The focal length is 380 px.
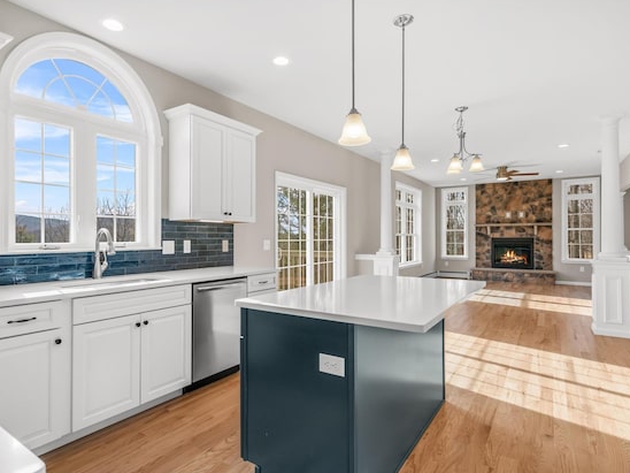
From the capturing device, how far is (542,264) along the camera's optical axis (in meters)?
9.93

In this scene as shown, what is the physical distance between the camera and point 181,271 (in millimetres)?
3480

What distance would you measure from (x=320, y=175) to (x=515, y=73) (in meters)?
2.79

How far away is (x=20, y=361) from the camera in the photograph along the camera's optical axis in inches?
76.4

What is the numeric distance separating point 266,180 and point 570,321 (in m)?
4.66

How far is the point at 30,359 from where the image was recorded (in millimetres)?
1982

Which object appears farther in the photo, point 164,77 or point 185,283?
point 164,77

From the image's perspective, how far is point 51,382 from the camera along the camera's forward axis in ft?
6.77

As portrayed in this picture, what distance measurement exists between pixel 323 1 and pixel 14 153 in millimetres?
2240

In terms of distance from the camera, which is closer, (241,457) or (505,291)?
(241,457)

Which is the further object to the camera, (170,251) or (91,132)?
(170,251)

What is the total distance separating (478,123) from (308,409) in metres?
4.54

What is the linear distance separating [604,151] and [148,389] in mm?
5655

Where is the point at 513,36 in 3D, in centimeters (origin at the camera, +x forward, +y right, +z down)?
(290, 147, -148)

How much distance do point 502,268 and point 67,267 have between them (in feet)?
33.6

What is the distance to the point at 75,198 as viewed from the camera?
279cm

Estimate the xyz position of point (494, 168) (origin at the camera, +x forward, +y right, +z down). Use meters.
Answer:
(8.16, 3.76, -1.42)

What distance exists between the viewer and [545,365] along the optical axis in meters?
3.70

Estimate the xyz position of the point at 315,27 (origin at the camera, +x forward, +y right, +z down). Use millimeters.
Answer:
(2746, 2, -1489)

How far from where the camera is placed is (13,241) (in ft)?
8.03

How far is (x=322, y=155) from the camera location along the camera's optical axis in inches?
225

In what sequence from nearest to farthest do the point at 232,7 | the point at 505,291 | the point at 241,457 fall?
the point at 241,457
the point at 232,7
the point at 505,291

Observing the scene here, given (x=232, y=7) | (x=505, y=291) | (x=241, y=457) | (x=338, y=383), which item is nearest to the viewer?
(x=338, y=383)
